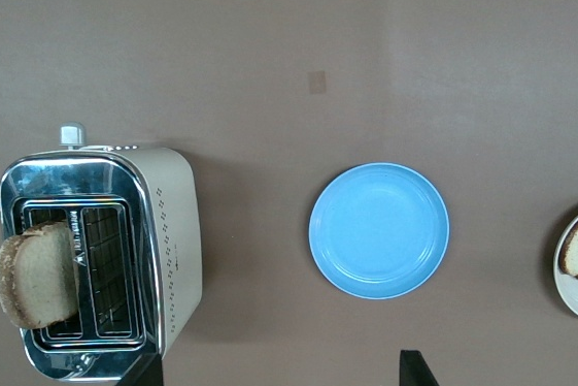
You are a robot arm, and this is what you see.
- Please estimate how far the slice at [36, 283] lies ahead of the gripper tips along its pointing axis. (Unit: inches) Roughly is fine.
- Estimated 8 inches.
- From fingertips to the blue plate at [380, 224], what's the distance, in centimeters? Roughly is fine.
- About 43 centimeters straight-line.
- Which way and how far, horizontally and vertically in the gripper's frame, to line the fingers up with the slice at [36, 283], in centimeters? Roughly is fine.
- It's 25 centimeters to the left and 3 centimeters down in the gripper's frame.
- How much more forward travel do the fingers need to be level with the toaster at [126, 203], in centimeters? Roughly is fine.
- Approx. 24 centimeters.
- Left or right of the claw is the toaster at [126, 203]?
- From what I can see, left.
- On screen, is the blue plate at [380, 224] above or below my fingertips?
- The blue plate at [380, 224] appears above the fingertips in the camera image.
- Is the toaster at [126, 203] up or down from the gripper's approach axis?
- It's up in the gripper's frame.
